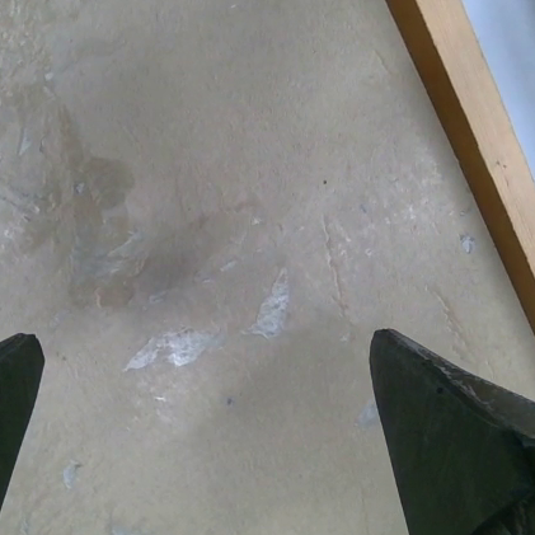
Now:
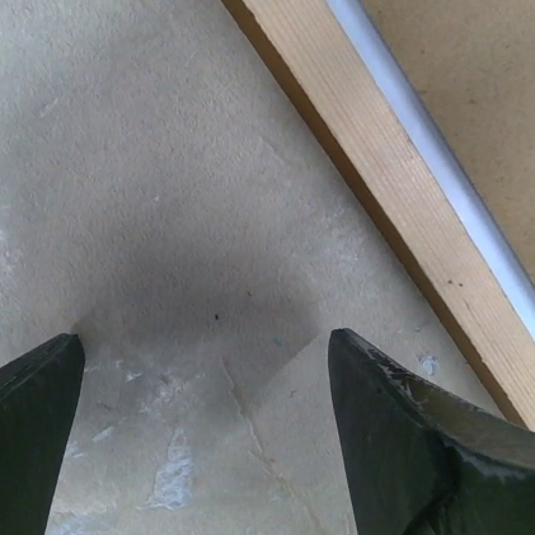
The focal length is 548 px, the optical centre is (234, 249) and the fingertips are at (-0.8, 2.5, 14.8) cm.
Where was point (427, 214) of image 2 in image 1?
[491, 117]
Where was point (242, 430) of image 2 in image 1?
[328, 277]
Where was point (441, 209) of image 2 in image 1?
[499, 112]
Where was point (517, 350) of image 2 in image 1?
out of view
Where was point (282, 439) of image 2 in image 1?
[356, 289]
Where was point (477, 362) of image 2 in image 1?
[506, 240]
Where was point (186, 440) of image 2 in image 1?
[287, 279]
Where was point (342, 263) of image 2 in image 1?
[417, 153]
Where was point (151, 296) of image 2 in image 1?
[282, 159]
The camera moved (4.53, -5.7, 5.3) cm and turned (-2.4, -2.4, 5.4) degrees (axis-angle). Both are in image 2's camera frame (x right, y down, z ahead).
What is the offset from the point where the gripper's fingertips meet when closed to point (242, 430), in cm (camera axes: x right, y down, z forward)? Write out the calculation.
Same point in image 1: (328, 277)
Lens distortion: small
Without the rotation = (328, 277) rotated by (2.4, 2.4, -5.4) degrees = (353, 244)
Shift in y = 244 − 430 = -186 px
Pixels from centre = 244 − 249 = -5 px
Depth = (focal length × move down − pixels from centre × move ahead) / shift = (548 × (-5.7) − (-5) × 5.3) / (-186) = (-3123.6 − (-26.5)) / (-186) = -3097.1 / (-186) = 16.7 cm
Right of the camera = (x − centre x) × depth / focal length = (242 − 234) × 16.7 / 548 = 0.2 cm
Down from the camera = (y − centre y) × depth / focal length = (430 − 249) × 16.7 / 548 = 5.5 cm
Offset = (right, down, depth) − fingertips = (0.2, 5.5, 16.7) − (-0.8, 2.5, 14.8) = (1.0, 3.0, 1.9) cm
Is that point where the fingertips would close? no
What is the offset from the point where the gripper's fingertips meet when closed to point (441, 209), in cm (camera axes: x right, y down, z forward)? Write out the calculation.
Same point in image 1: (499, 112)
Lens distortion: small
Without the rotation = (499, 112) rotated by (2.4, 2.4, -5.4) degrees = (516, 58)
Shift in y = 58 − 209 = -151 px
Pixels from centre = 58 − 249 = -191 px
Depth = (focal length × move down − pixels from centre × move ahead) / shift = (548 × (-5.7) − (-191) × 5.3) / (-151) = (-3123.6 − (-1012.3)) / (-151) = -2111.3 / (-151) = 14.0 cm
Right of the camera = (x − centre x) × depth / focal length = (441 − 234) × 14.0 / 548 = 5.3 cm
Down from the camera = (y − centre y) × depth / focal length = (209 − 249) × 14.0 / 548 = -1.0 cm
Offset = (right, down, depth) − fingertips = (5.3, -1.0, 14.0) − (-0.8, 2.5, 14.8) = (6.1, -3.5, -0.8) cm
Is that point where the fingertips would close? no
